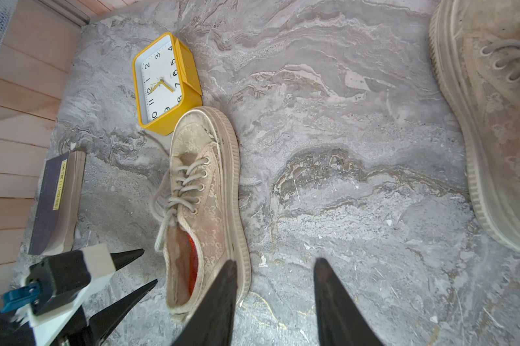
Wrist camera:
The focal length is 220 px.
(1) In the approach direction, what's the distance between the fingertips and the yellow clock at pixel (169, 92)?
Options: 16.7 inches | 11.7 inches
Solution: 11.7 inches
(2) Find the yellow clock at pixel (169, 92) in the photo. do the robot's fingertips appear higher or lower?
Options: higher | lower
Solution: lower
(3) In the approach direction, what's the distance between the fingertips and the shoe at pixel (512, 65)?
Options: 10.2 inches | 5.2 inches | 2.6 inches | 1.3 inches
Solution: 5.2 inches
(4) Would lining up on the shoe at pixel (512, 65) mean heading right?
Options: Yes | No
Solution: Yes
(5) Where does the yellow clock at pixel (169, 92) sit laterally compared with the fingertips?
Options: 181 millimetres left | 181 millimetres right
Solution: 181 millimetres left
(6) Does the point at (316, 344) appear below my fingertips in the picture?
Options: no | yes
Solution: yes
